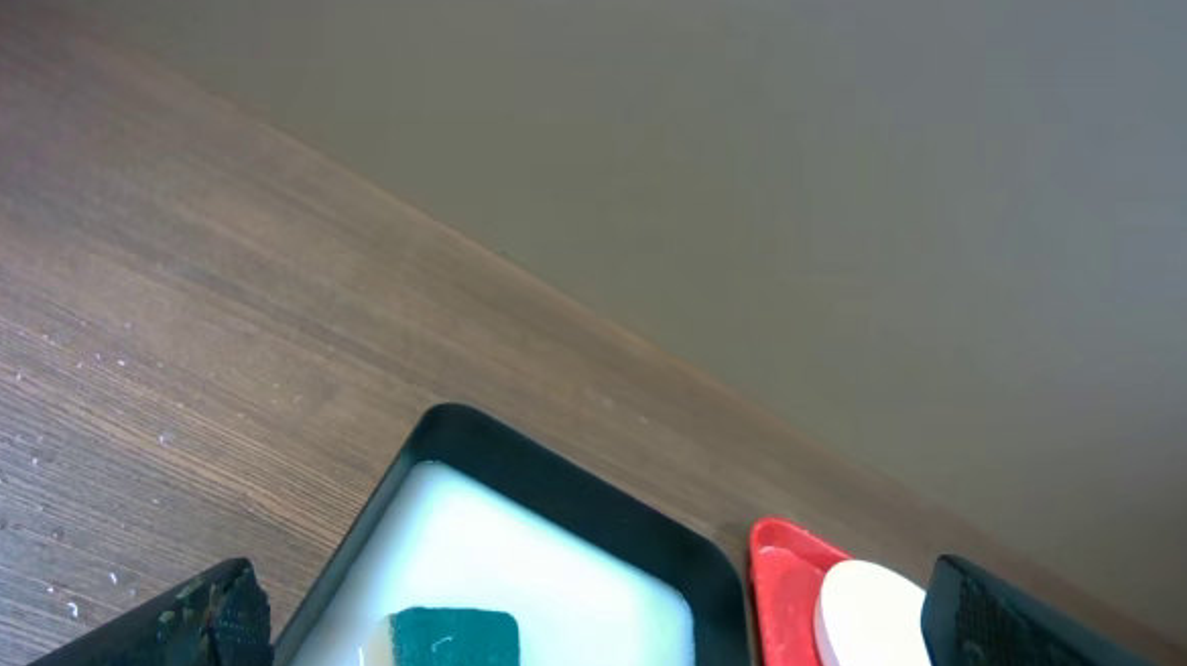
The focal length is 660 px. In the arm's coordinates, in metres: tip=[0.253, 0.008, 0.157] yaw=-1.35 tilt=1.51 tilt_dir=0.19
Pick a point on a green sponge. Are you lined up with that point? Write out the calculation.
Green sponge: pixel (440, 656)
Spot straight below the gripper: below the picture
Gap right in the picture ≈ 0.022 m
Gap up in the picture ≈ 0.089 m
Picture right, in the arm's axes = (cos(yaw), sin(yaw)) = (cos(-1.35), sin(-1.35)) = (0.219, -0.976)
Picture up, in the arm's axes = (-sin(yaw), cos(yaw)) = (0.976, 0.219)
Move = gap right * picture right + gap up * picture up = 0.022 * (0.219, -0.976) + 0.089 * (0.976, 0.219) = (0.092, -0.002) m
Target = tip + move = (0.253, 0.008) + (0.092, -0.002) = (0.345, 0.006) m
Length of the move = sqrt(0.092^2 + (-0.002)^2) = 0.092 m
Lined up (within 0.02 m)? 0.092 >= 0.02, so no
